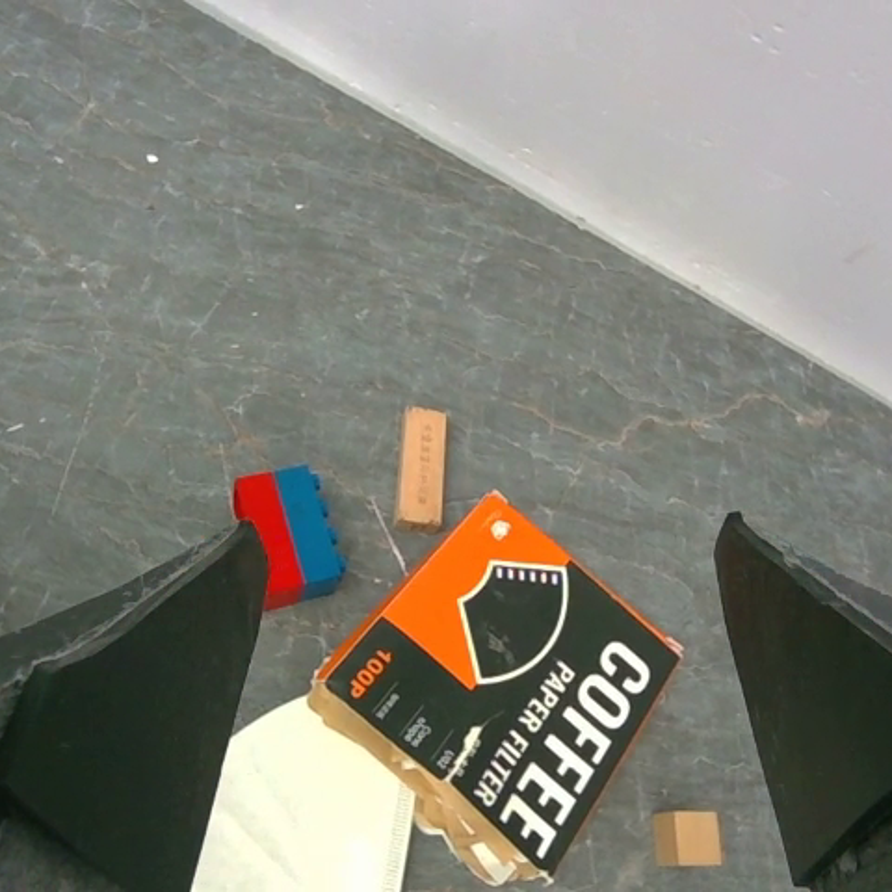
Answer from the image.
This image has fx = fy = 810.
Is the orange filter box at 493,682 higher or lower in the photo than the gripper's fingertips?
lower
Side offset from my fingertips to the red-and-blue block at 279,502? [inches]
4.3 left
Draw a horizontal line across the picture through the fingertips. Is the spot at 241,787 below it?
yes
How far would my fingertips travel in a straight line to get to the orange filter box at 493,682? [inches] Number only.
9.7
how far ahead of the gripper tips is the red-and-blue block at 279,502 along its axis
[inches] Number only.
6.2
